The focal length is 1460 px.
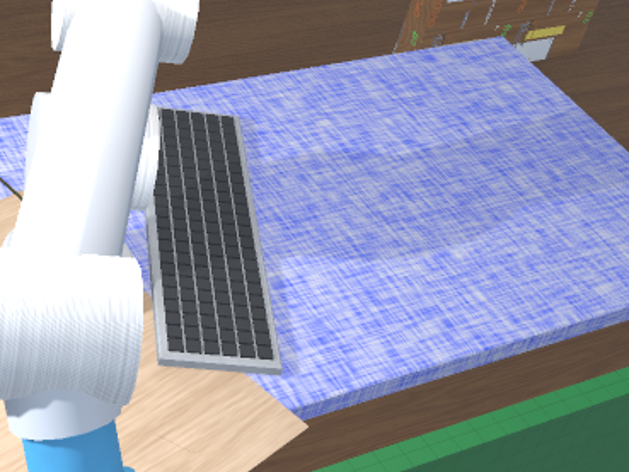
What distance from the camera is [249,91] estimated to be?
190.6 cm

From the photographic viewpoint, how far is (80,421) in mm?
1020

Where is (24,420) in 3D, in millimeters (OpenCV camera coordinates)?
(-204, 130, 1022)

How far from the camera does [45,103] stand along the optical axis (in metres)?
1.392

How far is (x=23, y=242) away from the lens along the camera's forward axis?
1.055 meters

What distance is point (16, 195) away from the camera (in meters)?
1.629

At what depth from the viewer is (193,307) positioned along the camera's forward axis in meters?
1.544

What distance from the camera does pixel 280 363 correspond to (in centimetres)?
151.9

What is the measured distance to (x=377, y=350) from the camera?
159.5 cm

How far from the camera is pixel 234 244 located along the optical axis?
1639mm
